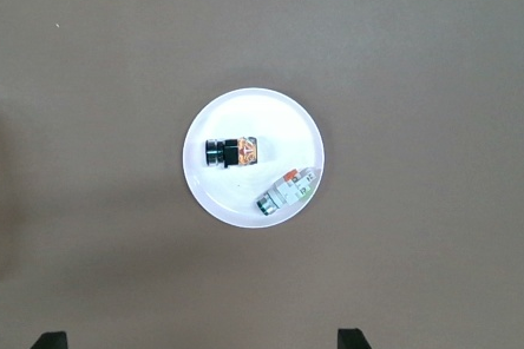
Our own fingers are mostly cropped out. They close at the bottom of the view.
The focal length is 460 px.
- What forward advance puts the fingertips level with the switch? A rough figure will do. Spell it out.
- Forty-four centimetres.
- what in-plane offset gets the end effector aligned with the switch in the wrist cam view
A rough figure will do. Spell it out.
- Right: two centimetres, up: three centimetres.
